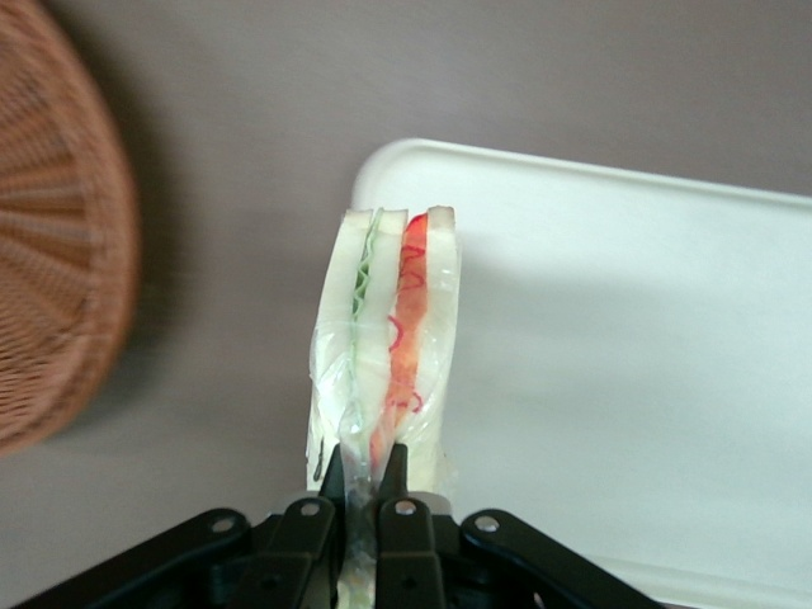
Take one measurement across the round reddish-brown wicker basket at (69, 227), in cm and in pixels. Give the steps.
Real size ≈ 19.2 cm
Edges: (68, 42), (68, 421)
Size in pixels = 421 - 42 = 379 px
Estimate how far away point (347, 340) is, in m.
0.142
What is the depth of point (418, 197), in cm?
27.9
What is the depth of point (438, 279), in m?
0.155
